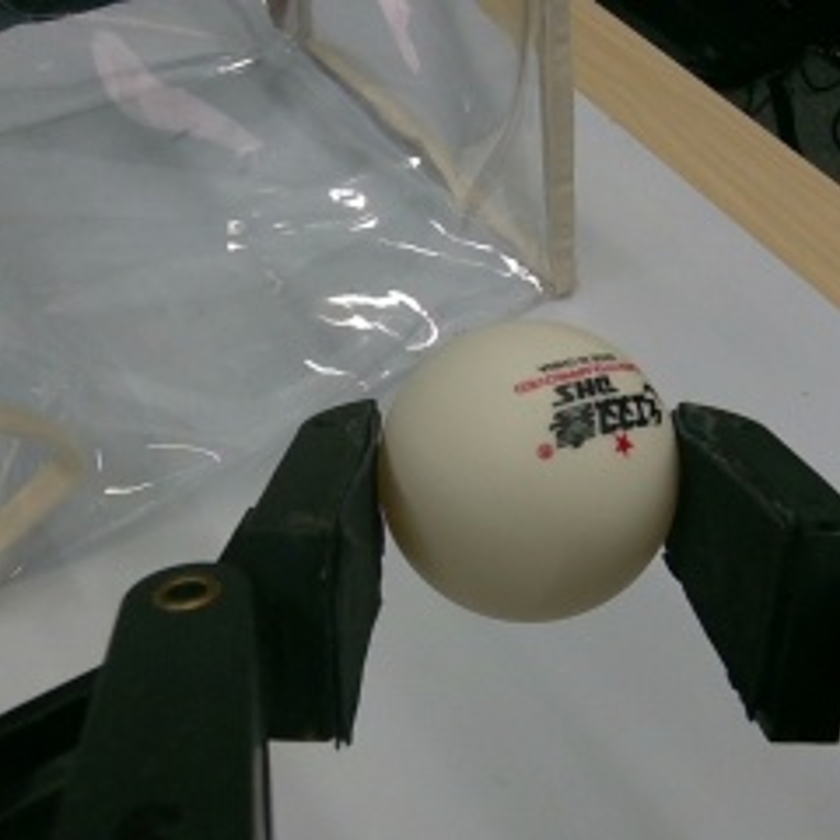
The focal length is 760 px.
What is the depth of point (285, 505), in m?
0.07
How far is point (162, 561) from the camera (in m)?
0.24
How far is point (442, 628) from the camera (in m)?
0.23
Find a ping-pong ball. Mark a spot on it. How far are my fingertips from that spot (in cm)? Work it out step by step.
Where the fingertips would meet: at (524, 463), depth ≈ 11.2 cm
Ping-pong ball: at (530, 442), depth ≈ 7.9 cm
Forward = object depth - fingertip depth = 7.9 - 11.2 = -3.3 cm
Right of the fingertips ≈ -0.2 cm
Down from the fingertips ≈ -0.4 cm
Distance = √(forward² + right² + down²) = √((-3.3)² + (-0.2)² + (-0.4)²) = 3.3 cm
